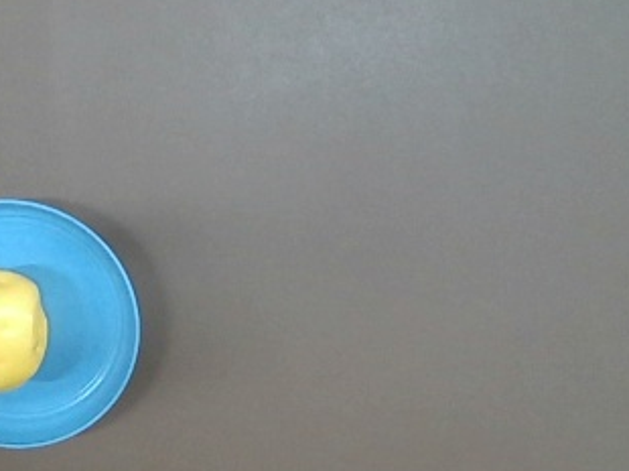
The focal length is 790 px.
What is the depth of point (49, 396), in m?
0.633
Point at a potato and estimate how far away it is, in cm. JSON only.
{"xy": [1, 329], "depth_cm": 57.6}
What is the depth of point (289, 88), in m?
0.594
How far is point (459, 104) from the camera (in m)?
0.595
